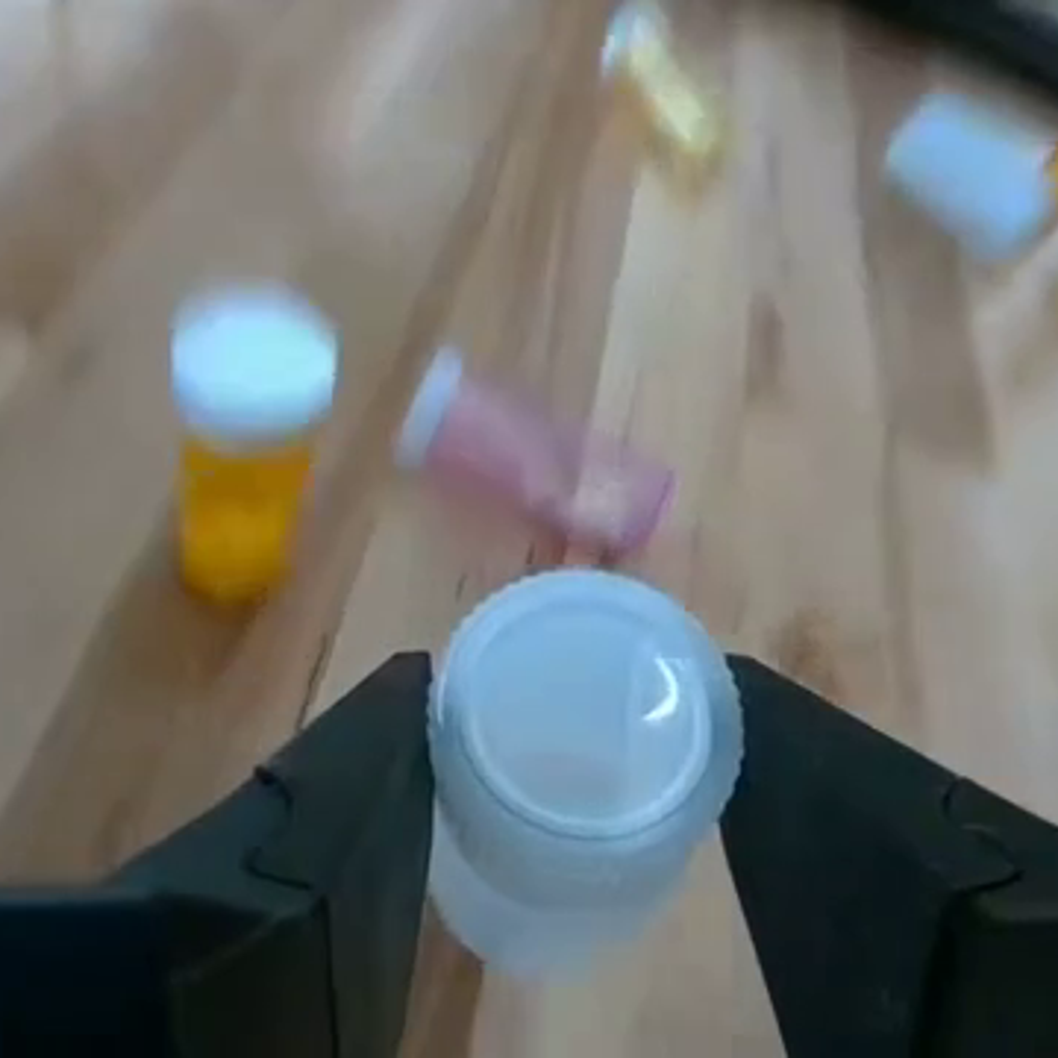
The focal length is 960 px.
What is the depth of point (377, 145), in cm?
30.1
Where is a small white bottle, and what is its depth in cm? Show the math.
Position in the image: (583, 753)
Edge pixels: (436, 771), (739, 771)
Apparent span = 739 - 436 = 303 px
True span: about 2.9 cm
Distance = focal length * true span / apparent span = 960 * 2.9 / 303 = 9.2 cm
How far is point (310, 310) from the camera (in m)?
0.252
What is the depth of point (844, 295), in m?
0.328
